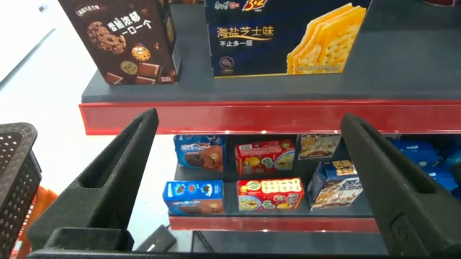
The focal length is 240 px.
**If the wrist turned the camera toward the black basket at (19, 168), would it be turning right or left?**
left

**If the photo were flipped horizontally, which side would the brown cookie box at (124, 27) be on, right or left?**
right

